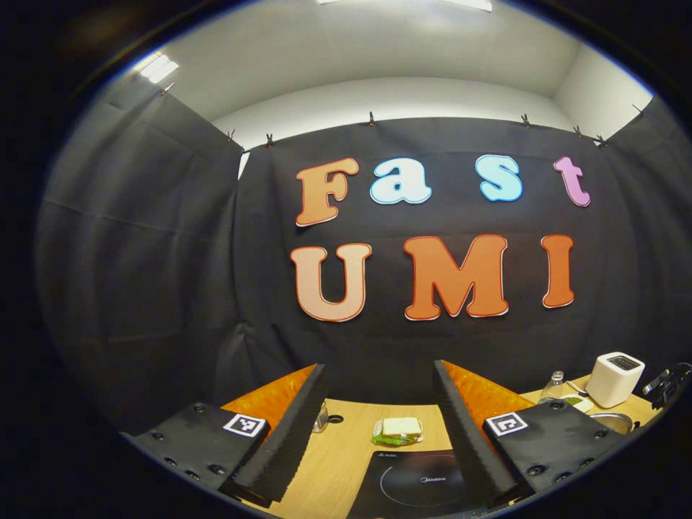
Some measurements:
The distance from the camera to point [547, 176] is 536 mm.
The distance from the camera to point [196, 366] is 505 mm.
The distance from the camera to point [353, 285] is 694 mm.
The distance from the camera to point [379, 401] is 640 mm.
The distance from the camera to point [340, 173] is 782 mm.
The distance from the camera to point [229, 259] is 780 mm.
